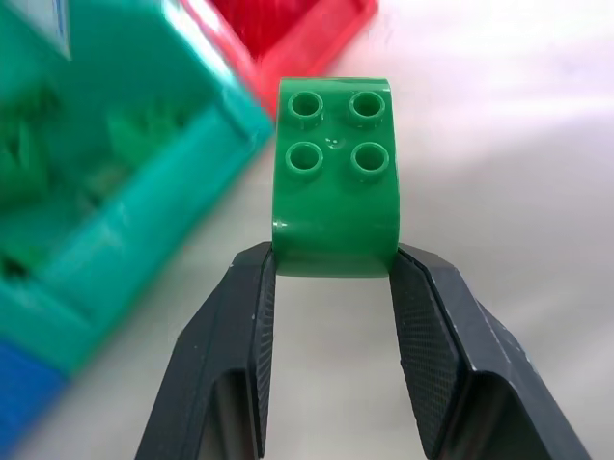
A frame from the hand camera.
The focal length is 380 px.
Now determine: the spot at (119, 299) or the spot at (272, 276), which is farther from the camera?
spot at (119, 299)

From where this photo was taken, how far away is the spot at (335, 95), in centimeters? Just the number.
9.9

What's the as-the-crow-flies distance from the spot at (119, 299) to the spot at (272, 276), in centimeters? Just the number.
8.7

